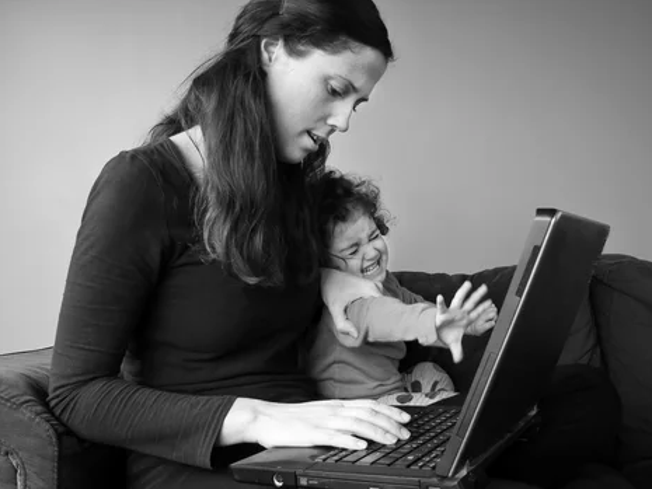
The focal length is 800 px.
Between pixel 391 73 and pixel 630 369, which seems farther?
pixel 391 73

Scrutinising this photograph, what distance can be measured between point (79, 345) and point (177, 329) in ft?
0.46

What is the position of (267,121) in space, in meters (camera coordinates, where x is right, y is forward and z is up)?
(-0.09, 1.24, 0.19)

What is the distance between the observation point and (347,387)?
153 centimetres

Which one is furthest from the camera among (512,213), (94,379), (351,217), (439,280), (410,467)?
(512,213)

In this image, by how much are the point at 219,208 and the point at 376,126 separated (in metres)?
1.23

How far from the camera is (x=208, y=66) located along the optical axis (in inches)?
50.8

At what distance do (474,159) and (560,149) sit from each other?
0.83 ft

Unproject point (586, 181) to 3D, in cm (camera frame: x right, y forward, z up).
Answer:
(76, 232, 18)

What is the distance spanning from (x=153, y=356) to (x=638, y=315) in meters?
1.16

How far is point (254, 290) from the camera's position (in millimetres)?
1232

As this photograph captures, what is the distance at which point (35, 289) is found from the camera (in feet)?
8.05

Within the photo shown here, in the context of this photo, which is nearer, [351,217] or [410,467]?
[410,467]

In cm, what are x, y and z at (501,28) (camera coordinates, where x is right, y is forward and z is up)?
(52, 235, 64)

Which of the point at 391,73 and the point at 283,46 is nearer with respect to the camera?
the point at 283,46

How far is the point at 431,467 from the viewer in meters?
0.89

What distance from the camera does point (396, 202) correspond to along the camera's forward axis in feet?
7.69

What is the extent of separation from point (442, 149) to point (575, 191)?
409 mm

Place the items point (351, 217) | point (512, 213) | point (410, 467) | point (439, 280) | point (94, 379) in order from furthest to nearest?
point (512, 213), point (439, 280), point (351, 217), point (94, 379), point (410, 467)

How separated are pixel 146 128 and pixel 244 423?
157cm

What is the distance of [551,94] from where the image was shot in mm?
2336

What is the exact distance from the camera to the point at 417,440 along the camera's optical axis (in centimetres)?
103

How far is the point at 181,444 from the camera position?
41.7 inches
